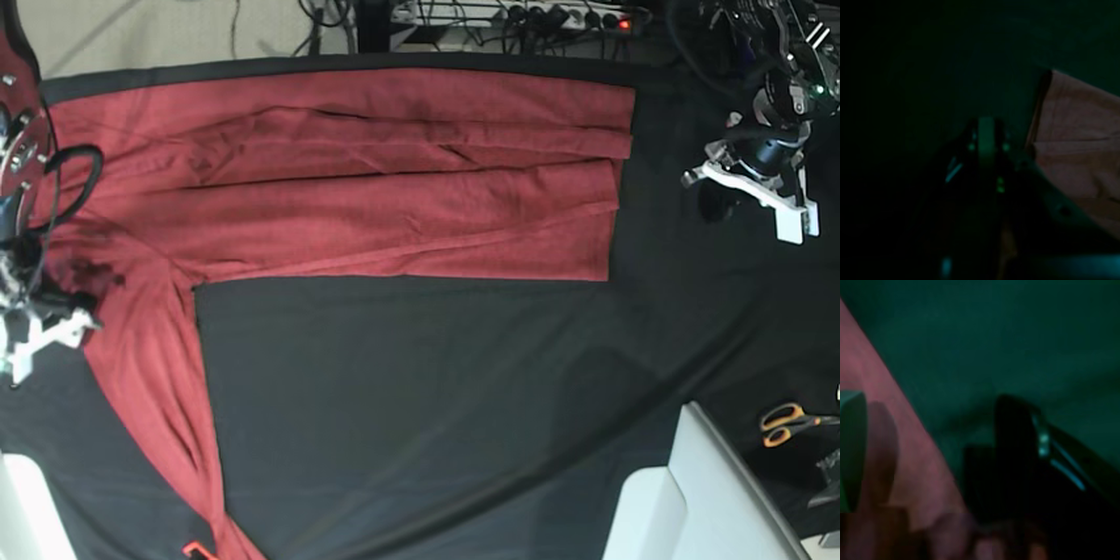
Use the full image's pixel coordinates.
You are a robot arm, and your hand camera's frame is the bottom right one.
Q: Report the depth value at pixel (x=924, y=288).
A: About 12.8 centimeters.
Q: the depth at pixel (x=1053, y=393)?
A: About 13.0 centimeters.
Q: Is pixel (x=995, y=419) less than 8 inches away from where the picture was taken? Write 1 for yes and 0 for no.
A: 1
